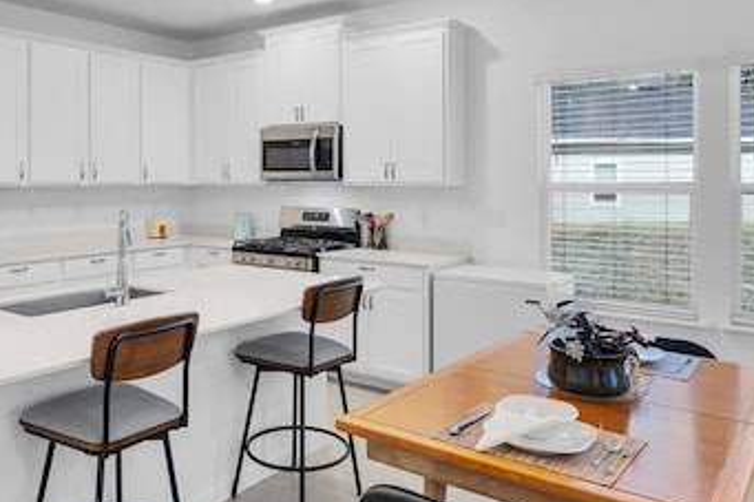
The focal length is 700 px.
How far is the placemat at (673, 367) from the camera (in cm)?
240.2
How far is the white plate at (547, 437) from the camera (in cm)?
171.1
